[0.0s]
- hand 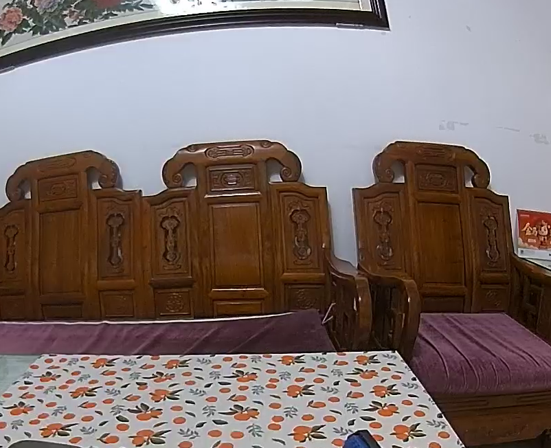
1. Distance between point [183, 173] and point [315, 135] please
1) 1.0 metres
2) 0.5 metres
2
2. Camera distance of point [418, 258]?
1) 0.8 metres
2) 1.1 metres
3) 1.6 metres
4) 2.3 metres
3
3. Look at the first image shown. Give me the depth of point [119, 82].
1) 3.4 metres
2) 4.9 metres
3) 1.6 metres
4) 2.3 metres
3
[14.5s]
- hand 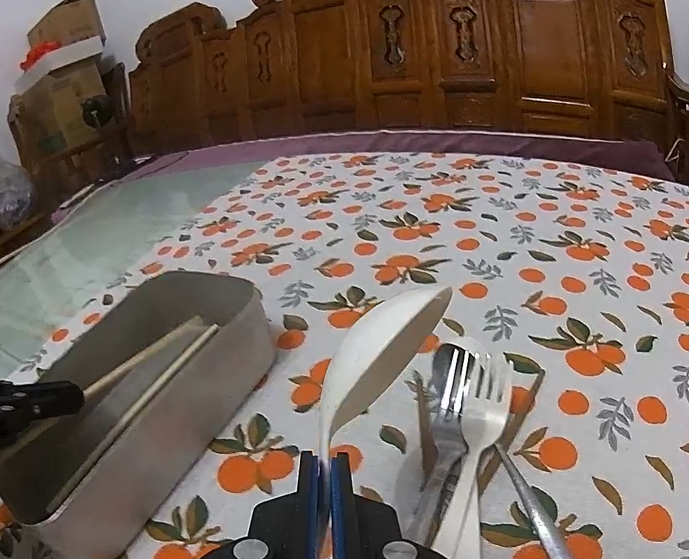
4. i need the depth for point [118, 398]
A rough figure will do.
0.3 metres
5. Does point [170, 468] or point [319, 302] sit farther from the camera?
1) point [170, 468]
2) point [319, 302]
2
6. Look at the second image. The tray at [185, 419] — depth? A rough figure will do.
0.2 metres
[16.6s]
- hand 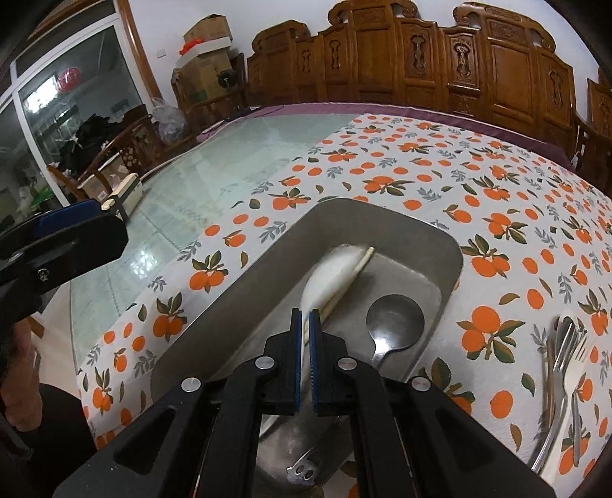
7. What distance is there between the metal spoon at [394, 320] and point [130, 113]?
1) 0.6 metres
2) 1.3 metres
2
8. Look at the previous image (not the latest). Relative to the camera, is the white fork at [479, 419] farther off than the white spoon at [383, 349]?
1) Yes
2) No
1
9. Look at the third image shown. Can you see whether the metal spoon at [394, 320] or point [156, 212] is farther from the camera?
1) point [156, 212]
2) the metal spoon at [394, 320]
1
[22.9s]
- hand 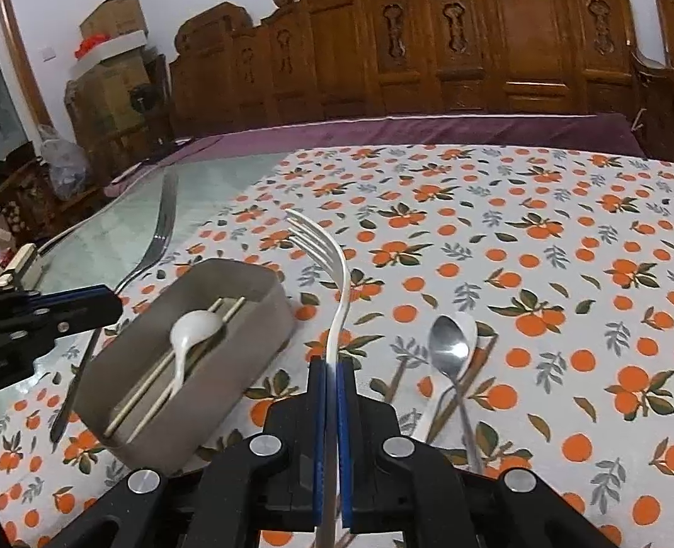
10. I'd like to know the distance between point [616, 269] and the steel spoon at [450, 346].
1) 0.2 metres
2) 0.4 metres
1
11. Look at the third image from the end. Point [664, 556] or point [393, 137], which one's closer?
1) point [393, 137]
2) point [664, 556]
2
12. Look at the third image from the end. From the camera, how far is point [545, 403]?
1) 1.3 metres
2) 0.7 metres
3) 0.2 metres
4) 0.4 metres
3
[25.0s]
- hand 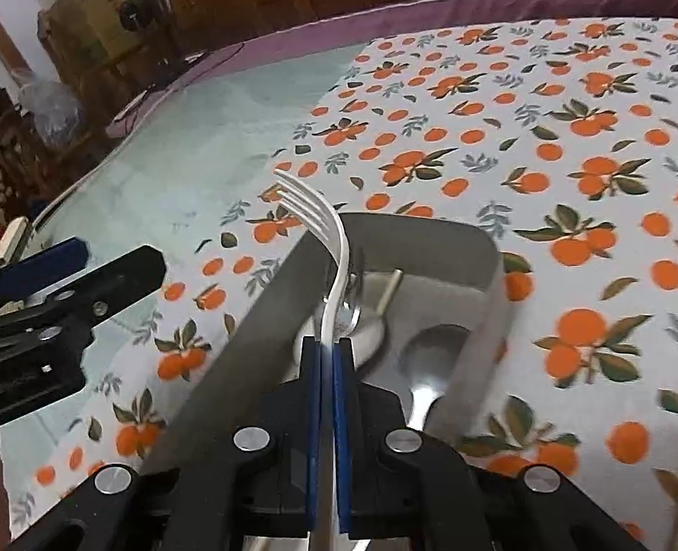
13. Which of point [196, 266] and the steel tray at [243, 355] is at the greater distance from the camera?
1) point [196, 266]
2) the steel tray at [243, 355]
1
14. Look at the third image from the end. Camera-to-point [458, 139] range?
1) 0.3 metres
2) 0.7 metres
1
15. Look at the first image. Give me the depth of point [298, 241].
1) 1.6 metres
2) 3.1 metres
1
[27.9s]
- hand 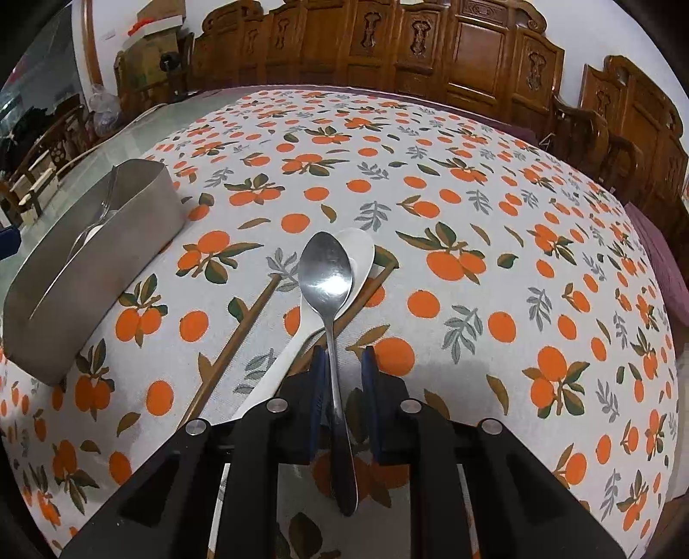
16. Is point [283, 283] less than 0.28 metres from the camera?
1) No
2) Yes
2
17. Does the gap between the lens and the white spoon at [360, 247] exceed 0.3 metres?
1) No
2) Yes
1
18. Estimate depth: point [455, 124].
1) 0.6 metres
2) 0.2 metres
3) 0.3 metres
3
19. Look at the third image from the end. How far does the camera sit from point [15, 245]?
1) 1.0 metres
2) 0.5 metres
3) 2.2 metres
1
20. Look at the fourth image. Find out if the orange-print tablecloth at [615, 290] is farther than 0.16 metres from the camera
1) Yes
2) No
1
